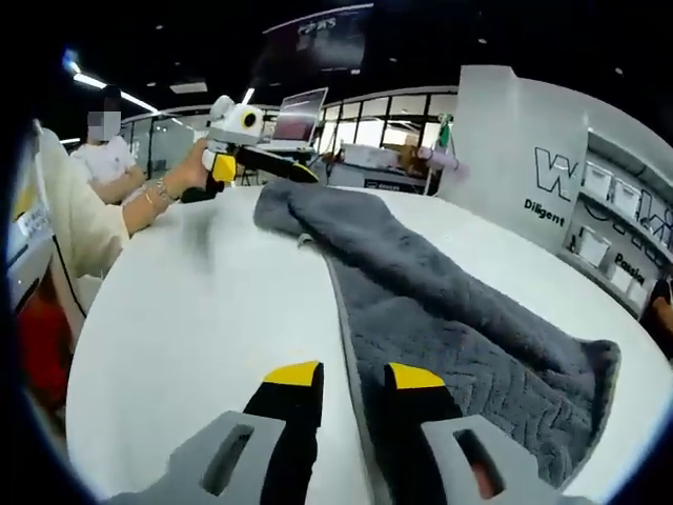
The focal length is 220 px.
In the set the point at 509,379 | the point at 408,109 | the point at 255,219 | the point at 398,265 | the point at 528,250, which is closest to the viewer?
the point at 509,379

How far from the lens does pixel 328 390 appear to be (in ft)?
0.396

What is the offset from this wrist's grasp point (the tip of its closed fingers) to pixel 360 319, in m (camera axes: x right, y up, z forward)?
(-0.002, 0.011, 0.045)

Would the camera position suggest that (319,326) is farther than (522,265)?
No

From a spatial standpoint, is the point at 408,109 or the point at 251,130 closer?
the point at 251,130

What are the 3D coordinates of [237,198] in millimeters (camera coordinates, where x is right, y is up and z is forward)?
(-277, 163, 489)

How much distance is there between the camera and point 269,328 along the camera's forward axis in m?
0.158

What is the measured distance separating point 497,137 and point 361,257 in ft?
9.038

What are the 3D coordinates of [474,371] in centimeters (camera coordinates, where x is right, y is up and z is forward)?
(8.7, -7.5, 12.3)

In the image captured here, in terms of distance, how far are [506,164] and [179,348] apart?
285.5 centimetres

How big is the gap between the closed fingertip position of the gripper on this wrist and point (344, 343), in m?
0.034

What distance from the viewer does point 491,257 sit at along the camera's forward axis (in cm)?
39.5

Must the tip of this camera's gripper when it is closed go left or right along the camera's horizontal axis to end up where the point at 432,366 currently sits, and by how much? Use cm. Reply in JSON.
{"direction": "right", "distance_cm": 4.6}

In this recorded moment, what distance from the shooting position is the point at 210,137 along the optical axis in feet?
0.803

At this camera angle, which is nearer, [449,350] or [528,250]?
[449,350]

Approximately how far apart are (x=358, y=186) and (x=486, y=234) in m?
1.900

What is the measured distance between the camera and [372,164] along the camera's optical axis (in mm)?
2275

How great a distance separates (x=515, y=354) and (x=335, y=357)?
15.6cm

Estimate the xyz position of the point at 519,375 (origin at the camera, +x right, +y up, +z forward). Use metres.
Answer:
(0.130, -0.085, 0.116)

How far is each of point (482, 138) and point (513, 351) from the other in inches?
111.15

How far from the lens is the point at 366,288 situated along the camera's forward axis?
8.56 inches

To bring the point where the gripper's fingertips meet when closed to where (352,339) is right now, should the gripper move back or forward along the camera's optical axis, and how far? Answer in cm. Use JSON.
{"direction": "forward", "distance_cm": 2.9}

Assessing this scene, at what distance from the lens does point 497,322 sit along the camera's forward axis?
160mm

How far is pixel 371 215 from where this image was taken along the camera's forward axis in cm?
36.5

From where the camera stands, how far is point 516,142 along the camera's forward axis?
1686 millimetres

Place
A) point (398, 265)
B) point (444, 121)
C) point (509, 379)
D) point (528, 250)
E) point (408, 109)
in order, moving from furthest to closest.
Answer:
point (408, 109), point (444, 121), point (528, 250), point (398, 265), point (509, 379)

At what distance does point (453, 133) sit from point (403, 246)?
2866 millimetres
